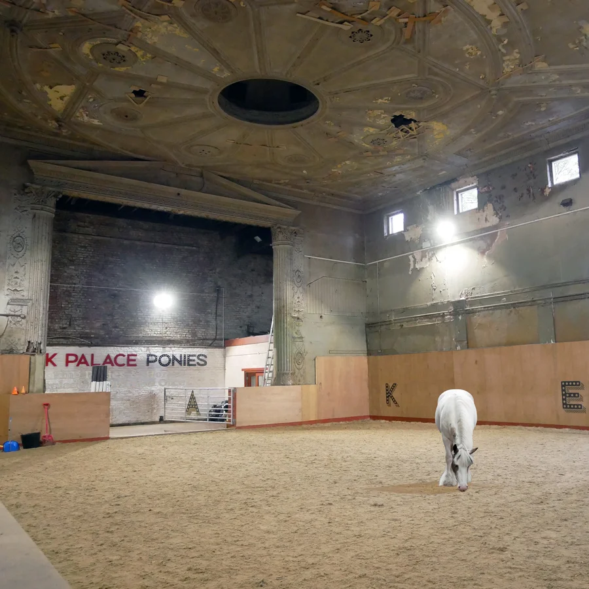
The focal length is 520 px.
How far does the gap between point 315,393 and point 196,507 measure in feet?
31.8

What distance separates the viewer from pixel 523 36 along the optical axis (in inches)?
329

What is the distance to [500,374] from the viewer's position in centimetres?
1233

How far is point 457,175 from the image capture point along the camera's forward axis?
45.5 feet

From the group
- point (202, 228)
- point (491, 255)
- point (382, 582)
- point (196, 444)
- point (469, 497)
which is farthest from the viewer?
point (202, 228)

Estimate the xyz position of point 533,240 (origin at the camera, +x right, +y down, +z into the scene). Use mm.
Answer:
(5533, -1249, 12000)

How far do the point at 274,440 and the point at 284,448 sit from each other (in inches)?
51.0

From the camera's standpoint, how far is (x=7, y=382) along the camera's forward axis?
10617 millimetres

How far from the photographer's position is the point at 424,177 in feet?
47.1

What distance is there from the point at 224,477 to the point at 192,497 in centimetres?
114

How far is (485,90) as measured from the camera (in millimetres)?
9992

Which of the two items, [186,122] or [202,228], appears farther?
[202,228]

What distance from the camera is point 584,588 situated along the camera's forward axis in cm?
283

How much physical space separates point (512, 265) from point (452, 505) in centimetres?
894

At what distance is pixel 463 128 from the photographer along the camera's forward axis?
1153cm

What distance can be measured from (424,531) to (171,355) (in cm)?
1429

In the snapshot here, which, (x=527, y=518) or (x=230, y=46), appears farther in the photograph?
(x=230, y=46)

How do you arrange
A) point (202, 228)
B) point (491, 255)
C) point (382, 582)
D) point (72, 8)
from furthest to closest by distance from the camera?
1. point (202, 228)
2. point (491, 255)
3. point (72, 8)
4. point (382, 582)

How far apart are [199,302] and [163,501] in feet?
43.7

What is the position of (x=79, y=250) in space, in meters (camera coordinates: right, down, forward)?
(-6.79, -1.37, 16.38)

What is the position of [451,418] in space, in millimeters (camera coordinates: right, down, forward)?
(1652, 1307, 5469)

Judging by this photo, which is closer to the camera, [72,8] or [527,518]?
[527,518]

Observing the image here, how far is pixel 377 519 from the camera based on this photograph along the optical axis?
14.1ft
